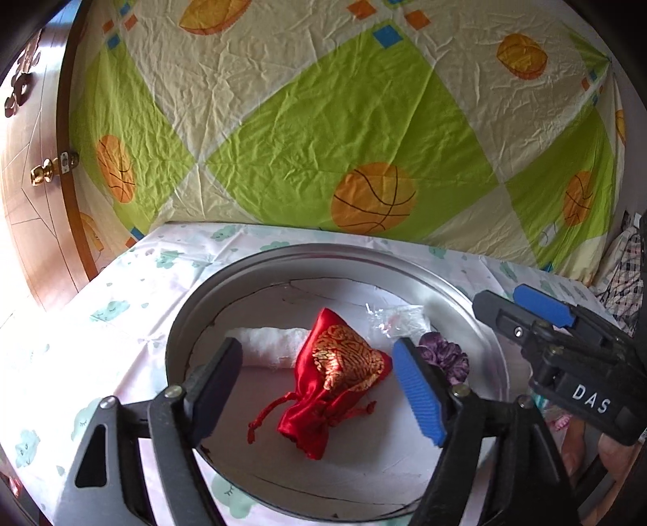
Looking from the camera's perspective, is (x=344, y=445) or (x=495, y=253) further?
(x=495, y=253)

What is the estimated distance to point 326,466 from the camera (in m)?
0.136

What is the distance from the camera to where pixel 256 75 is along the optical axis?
0.287m

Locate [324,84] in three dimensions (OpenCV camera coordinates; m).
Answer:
(0.013, -0.293, 0.293)

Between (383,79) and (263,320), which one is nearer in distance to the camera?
(263,320)

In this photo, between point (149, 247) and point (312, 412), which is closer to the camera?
point (312, 412)

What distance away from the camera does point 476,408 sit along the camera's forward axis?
0.060 metres

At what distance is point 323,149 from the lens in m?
0.357

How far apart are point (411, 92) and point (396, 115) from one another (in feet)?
0.162

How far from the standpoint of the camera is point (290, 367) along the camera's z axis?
0.195 meters

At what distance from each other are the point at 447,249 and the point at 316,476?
46.2 cm

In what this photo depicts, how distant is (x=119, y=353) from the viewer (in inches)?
7.64

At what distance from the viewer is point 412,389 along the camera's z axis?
89mm

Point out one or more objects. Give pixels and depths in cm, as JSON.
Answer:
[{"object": "red pouch", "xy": [338, 378], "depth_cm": 16.4}, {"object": "round metal tray", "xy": [457, 300], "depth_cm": 22.2}]

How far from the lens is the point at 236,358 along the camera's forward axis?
4.14 inches

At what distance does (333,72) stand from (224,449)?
1.521 ft

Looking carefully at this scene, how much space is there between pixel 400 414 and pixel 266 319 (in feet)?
0.533

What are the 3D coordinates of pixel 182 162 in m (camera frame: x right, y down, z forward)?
(-0.250, -0.214, 0.376)
